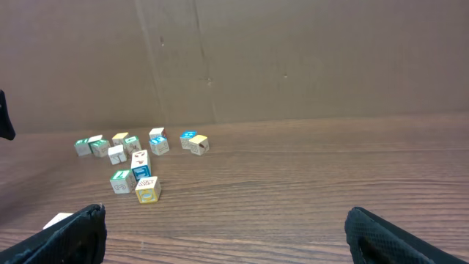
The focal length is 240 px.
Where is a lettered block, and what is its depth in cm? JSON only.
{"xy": [141, 166], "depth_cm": 44.1}
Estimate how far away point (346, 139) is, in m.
0.491
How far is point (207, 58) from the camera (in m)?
0.582
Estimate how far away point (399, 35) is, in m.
0.496
